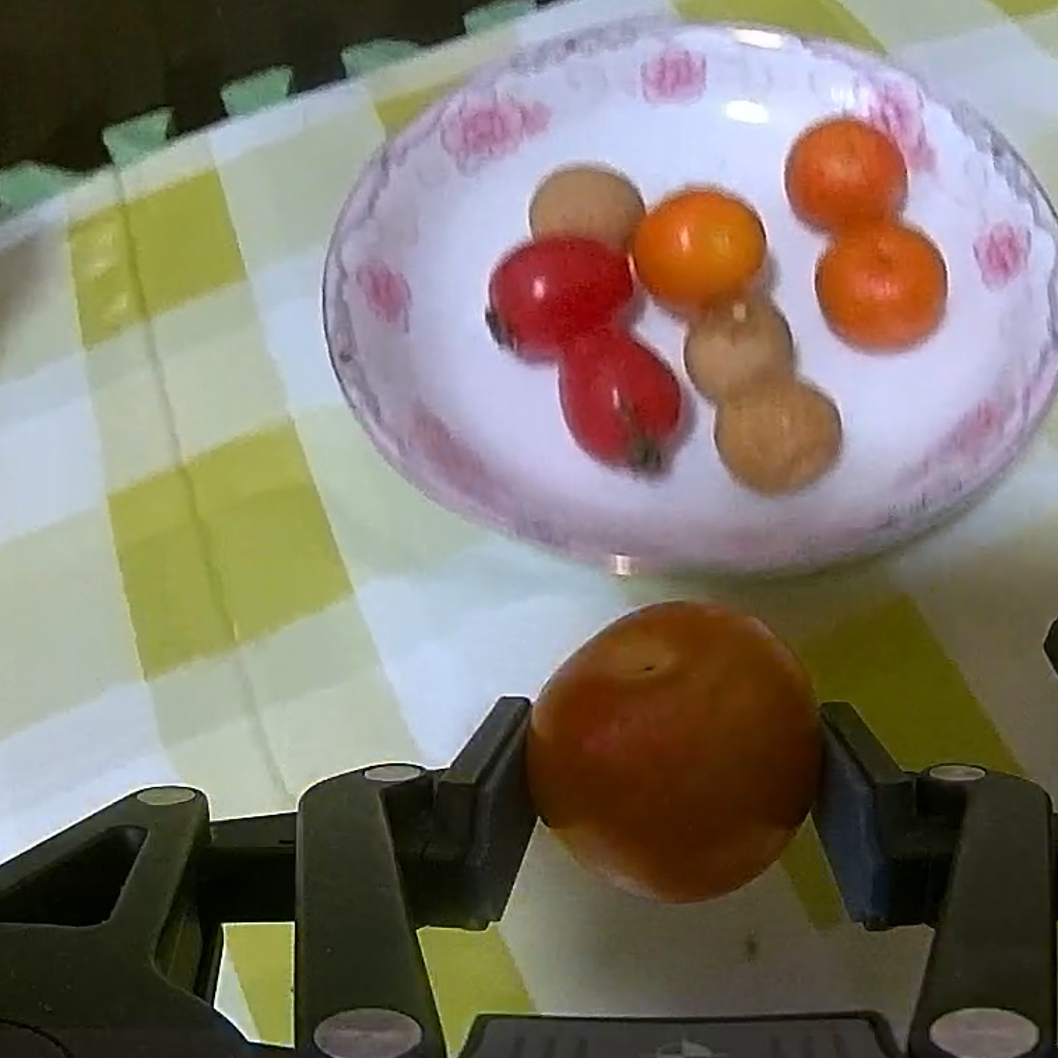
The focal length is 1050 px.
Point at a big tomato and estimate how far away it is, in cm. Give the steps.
Position in the image: (675, 748)
Edge pixels: (575, 857), (785, 647)
Span in pixels = √((785 - 575)² + (857 - 647)²) = 297 px
Real span ≈ 3.9 cm
Distance from the camera = focal length · real span / span in pixels = 1050 · 3.9 / 297 = 13.8 cm
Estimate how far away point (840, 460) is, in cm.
24.3
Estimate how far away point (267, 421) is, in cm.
25.8
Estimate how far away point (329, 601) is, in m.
0.231
